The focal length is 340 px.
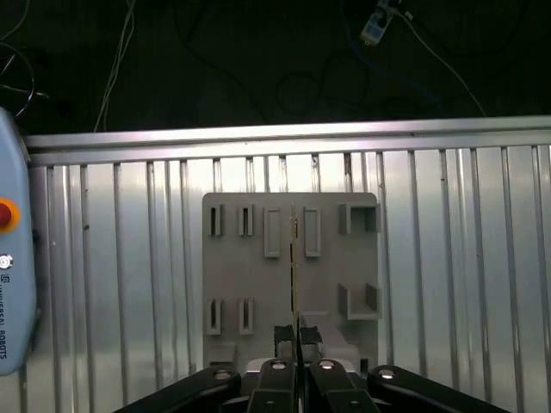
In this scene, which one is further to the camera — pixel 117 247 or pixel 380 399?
pixel 117 247

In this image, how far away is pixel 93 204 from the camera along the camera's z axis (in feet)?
1.329

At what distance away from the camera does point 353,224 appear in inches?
15.99

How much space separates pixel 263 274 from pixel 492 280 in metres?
0.284

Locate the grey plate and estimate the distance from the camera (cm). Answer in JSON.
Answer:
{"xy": [232, 274], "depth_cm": 39.9}

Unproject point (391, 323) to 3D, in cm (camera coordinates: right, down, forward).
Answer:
(14.1, 13.7, 41.1)

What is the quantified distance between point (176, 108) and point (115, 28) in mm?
384

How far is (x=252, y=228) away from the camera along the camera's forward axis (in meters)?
0.396

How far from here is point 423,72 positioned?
127.6 cm

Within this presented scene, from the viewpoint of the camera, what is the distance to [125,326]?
0.402 m

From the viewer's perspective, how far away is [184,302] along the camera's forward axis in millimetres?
405

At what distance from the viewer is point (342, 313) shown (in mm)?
401

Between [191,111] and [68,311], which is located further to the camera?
[191,111]

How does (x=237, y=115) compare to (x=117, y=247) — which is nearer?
(x=117, y=247)

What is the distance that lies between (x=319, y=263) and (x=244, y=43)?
1.098 meters

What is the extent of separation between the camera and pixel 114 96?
4.039 ft

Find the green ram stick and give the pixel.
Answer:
[293, 259]

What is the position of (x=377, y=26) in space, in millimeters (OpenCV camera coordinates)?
(382, -690, 1261)

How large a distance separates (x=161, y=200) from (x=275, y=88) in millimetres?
955
